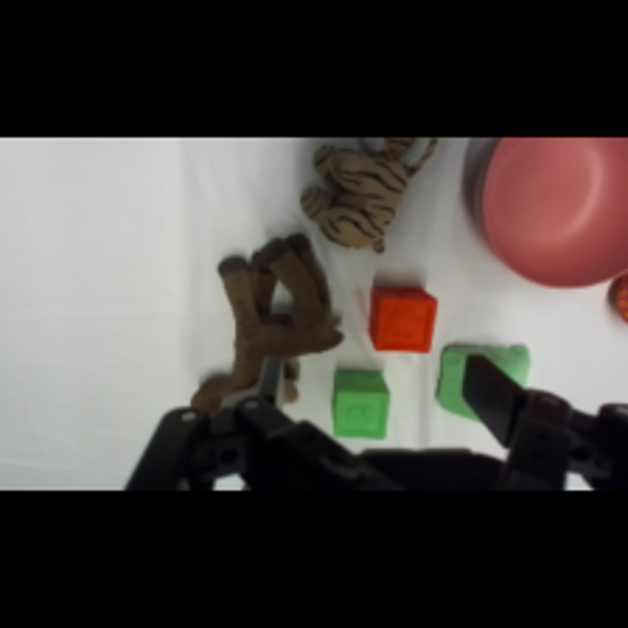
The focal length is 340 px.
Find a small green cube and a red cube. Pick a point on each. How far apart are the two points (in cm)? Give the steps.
Small green cube: at (360, 402), depth ≈ 36.4 cm
Red cube: at (402, 318), depth ≈ 33.5 cm
Offset in the image plane ≈ 9.8 cm
Depth offset = 36.4 - 33.5 = 2.9 cm
Distance = √(offset in the image plane² + depth offset²) = √(9.8² + 2.9²) = 10.2 cm
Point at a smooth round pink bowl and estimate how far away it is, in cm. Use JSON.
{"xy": [559, 208], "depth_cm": 34.7}
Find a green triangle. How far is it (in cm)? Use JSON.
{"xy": [452, 379], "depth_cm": 38.4}
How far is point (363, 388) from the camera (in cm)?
36.8
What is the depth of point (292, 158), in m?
0.336
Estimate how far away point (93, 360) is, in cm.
40.6
